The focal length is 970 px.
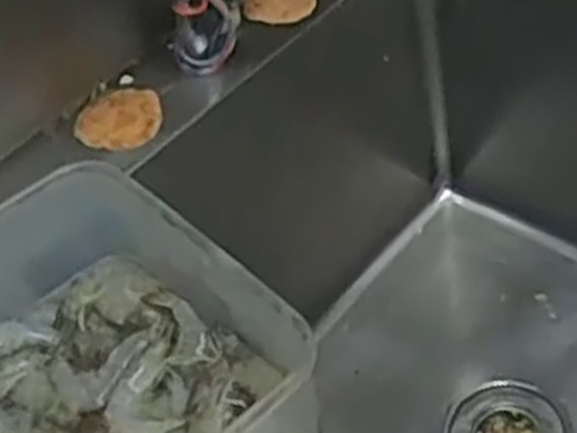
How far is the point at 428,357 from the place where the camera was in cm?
102.9

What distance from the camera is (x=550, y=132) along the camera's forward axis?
39.52 inches

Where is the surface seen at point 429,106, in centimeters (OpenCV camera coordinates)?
(16.1, -12.6, 109.7)

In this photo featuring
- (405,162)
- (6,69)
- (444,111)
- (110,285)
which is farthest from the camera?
(405,162)

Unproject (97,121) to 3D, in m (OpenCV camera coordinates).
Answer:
(-0.158, -0.080, 0.830)

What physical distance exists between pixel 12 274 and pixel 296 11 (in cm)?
36.5

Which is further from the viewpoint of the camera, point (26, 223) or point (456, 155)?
point (456, 155)

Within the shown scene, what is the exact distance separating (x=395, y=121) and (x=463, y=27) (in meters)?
0.175

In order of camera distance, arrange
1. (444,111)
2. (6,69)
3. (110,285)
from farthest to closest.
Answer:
(444,111) > (6,69) > (110,285)

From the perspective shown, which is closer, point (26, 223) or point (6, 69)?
point (26, 223)

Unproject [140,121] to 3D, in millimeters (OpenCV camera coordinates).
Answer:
(-122, -79, 826)

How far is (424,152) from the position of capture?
3.806 feet

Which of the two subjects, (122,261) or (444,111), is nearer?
(122,261)

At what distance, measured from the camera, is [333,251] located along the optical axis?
1.283 m

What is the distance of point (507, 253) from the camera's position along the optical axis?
1106mm

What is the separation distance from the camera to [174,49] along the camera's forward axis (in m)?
0.883

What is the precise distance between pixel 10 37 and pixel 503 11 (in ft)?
1.497

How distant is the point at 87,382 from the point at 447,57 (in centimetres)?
55.5

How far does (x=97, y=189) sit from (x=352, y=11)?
455 millimetres

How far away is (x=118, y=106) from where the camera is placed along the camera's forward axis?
2.762 feet

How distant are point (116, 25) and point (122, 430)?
0.410m

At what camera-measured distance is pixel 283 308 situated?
0.541 m

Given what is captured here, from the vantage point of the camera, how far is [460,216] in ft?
3.744
